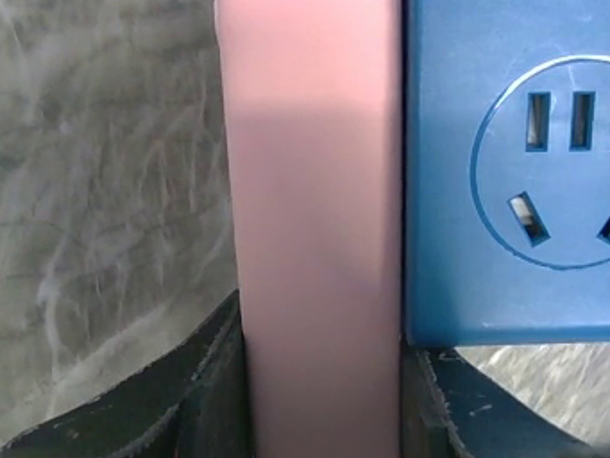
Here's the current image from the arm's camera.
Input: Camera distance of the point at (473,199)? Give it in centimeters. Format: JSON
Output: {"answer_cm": 10.1}
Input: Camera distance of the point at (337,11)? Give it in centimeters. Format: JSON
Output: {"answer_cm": 9.5}
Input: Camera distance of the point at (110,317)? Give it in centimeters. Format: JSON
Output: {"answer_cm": 15.8}
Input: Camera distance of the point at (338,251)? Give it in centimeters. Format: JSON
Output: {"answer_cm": 10.6}
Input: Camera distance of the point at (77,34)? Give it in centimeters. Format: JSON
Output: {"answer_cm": 13.4}
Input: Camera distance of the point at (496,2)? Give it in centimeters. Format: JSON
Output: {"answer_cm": 9.3}
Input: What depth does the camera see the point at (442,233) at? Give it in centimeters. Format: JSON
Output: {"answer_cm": 10.2}
